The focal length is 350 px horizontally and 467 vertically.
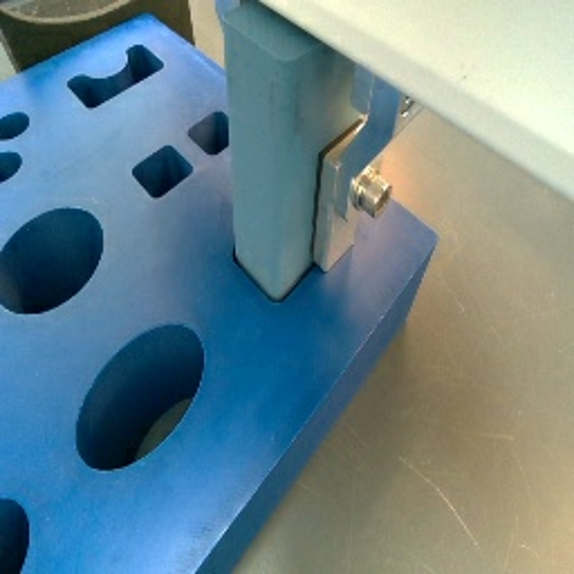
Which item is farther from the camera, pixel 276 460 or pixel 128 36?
pixel 128 36

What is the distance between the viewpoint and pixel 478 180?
0.242 m

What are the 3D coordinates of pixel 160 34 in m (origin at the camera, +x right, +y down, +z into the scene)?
(-0.078, -0.124, 0.226)

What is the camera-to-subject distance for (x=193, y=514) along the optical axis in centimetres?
10.6

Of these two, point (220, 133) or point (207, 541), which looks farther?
point (220, 133)

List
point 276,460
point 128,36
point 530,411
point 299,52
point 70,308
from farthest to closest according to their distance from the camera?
point 128,36
point 530,411
point 70,308
point 276,460
point 299,52

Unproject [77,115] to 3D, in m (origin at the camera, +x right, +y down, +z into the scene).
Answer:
(-0.113, -0.073, 0.193)

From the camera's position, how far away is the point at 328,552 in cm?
14.1

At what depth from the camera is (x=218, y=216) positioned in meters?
0.157

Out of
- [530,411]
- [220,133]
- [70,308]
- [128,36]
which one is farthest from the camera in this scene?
[128,36]

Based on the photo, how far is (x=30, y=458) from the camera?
4.44 inches

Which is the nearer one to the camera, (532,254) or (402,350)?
(402,350)

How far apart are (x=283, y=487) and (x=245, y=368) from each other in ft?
0.137

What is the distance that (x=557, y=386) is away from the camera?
17.4cm

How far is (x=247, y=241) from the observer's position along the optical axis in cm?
13.5

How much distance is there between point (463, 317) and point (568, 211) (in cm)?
10.8

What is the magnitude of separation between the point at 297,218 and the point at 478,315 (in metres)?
0.128

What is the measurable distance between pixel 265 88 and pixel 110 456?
12.2cm

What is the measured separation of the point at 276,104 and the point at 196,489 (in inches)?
3.52

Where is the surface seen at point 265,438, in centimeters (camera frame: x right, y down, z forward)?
(-0.5, 3.7, 11.6)

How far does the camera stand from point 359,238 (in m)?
0.154

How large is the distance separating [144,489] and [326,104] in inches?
4.15

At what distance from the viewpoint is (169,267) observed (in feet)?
0.471
